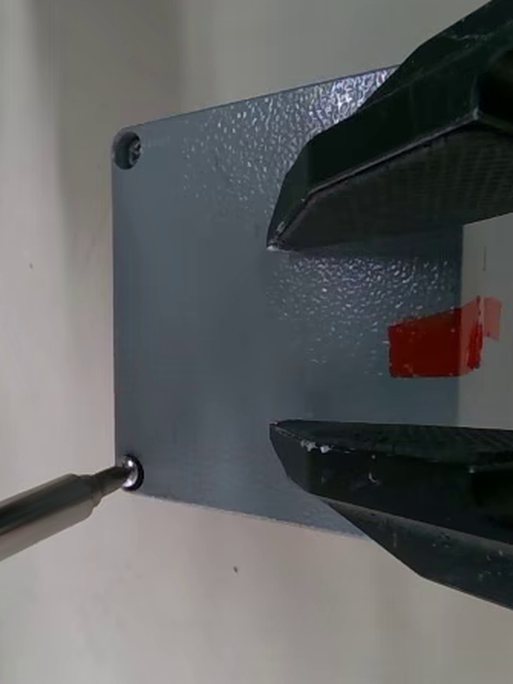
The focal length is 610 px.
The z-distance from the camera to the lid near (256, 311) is eleven centimetres.
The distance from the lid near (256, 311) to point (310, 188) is three centimetres.
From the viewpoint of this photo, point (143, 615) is twenty centimetres away.
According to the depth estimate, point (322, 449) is seven centimetres from the camera.
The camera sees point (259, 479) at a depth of eleven centimetres.
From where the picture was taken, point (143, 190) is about twelve centimetres away.
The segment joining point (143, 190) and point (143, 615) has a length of fifteen centimetres.
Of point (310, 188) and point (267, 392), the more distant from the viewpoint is point (267, 392).
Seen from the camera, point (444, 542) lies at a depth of six centimetres.
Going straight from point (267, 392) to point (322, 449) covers three centimetres.
